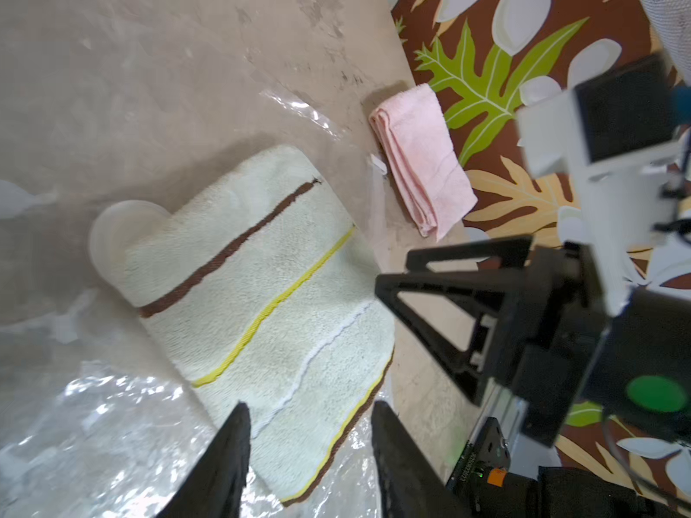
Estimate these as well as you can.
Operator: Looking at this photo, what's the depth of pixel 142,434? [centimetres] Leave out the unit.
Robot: 15.9
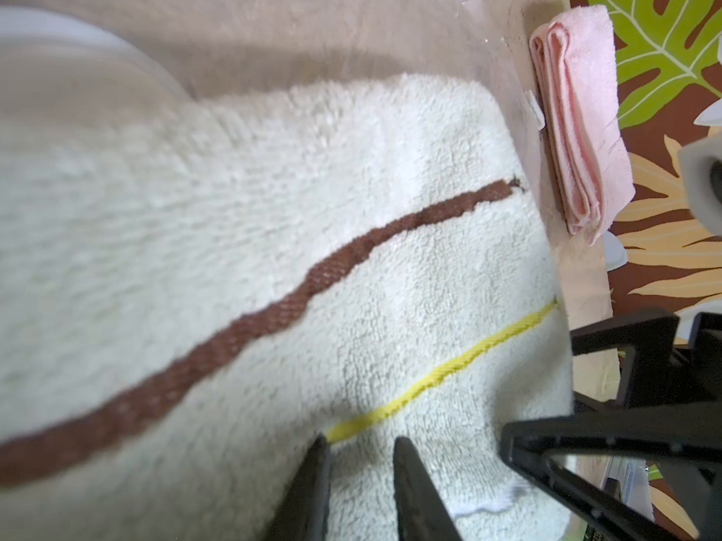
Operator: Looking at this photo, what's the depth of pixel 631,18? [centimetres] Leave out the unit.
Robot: 42.0
